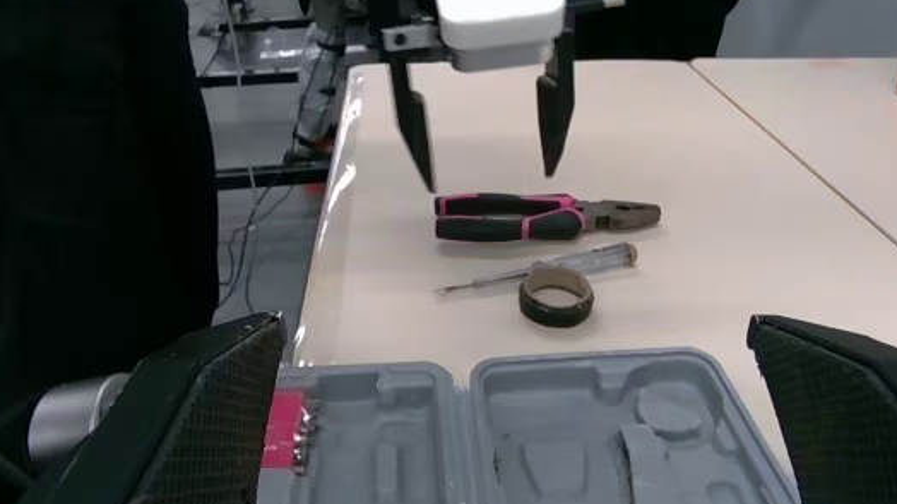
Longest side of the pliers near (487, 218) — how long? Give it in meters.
I make the pliers near (487, 218) about 0.148 meters.
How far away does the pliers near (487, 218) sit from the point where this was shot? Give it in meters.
Approximately 0.434 meters.
